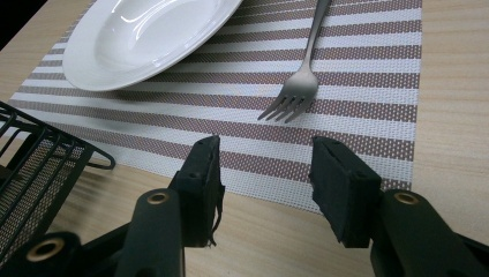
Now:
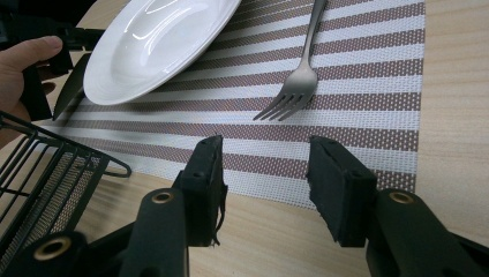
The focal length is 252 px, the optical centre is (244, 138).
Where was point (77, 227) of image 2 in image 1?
[54, 222]
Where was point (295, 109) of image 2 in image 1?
[298, 111]
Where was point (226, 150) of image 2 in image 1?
[223, 148]
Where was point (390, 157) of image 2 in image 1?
[387, 165]
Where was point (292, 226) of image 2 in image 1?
[290, 228]
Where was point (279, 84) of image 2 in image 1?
[279, 85]
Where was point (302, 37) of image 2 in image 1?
[304, 40]
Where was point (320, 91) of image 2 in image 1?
[320, 96]
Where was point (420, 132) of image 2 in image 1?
[416, 142]
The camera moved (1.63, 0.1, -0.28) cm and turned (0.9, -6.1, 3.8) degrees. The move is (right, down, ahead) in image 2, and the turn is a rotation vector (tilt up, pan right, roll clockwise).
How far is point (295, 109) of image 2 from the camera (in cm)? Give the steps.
Match in image 1: (298, 111)
Lens distortion: small
Corrected for the turn = (298, 111) rotated by (-0.9, 6.1, -3.8) degrees = (325, 110)
Disparity in x = 325 - 295 = 30 px
Pixels from centre = 325 - 244 = 81 px
Depth = (focal length * move right - pixels from centre * move ahead) / disparity = (252 * 1.63 - 81 * (-0.28)) / 30 = (410.76 - (-22.68)) / 30 = 433.44 / 30 = 14.4 cm
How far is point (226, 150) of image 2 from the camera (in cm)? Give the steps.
Match in image 1: (223, 148)
Lens distortion: small
Corrected for the turn = (223, 148) rotated by (-0.9, 6.1, -3.8) degrees = (251, 152)
Disparity in x = 251 - 226 = 25 px
Pixels from centre = 251 - 244 = 7 px
Depth = (focal length * move right - pixels from centre * move ahead) / disparity = (252 * 1.63 - 7 * (-0.28)) / 25 = (410.76 - (-1.96)) / 25 = 412.72 / 25 = 16.5 cm
